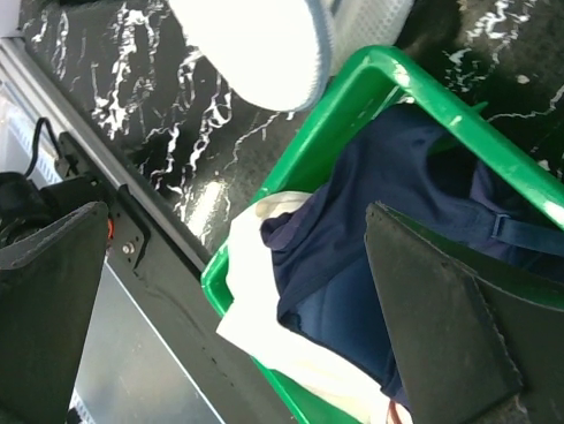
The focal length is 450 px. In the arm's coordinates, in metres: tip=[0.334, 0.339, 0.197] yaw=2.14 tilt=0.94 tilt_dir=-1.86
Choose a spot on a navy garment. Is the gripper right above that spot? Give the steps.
Navy garment: pixel (389, 165)
Spot straight below the gripper: (401, 147)
Gap right in the image ~ -0.005 m
Gap up in the image ~ -0.010 m
Image right, in the arm's axes = (cos(yaw), sin(yaw)) = (cos(2.14), sin(2.14)) = (-0.539, 0.842)
Image up, in the arm's axes = (-sin(yaw), cos(yaw)) = (-0.842, -0.539)
Move = gap right * image right + gap up * image up = -0.005 * (-0.539, 0.842) + (-0.010) * (-0.842, -0.539) = (0.011, 0.001) m
Target = tip + move = (0.334, 0.339) + (0.011, 0.001) = (0.345, 0.340) m
Length of the move = sqrt(0.011**2 + 0.001**2) = 0.011 m
Lined up (within 0.02 m)? 0.011 < 0.02, so yes
